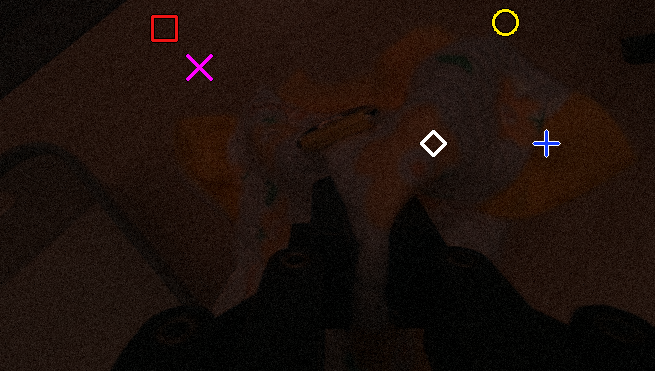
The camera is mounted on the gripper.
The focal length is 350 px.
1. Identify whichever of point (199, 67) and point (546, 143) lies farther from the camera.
point (199, 67)
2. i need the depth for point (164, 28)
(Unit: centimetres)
37.9 cm
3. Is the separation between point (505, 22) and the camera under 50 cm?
yes
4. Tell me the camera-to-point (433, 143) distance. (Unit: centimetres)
8.7 cm
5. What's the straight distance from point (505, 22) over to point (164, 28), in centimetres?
35.6 cm
